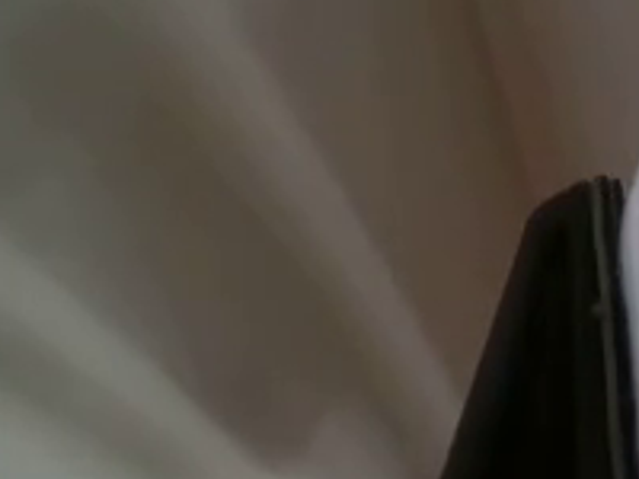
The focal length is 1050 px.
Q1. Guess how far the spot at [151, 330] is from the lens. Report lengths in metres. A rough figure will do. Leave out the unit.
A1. 0.77

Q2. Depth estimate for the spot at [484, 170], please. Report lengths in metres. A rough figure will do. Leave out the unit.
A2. 0.64

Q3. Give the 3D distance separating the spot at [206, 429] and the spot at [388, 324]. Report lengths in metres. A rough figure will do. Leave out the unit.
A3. 0.23

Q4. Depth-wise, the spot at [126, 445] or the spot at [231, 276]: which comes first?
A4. spot at [231, 276]

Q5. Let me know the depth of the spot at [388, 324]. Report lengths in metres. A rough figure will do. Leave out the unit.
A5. 0.75

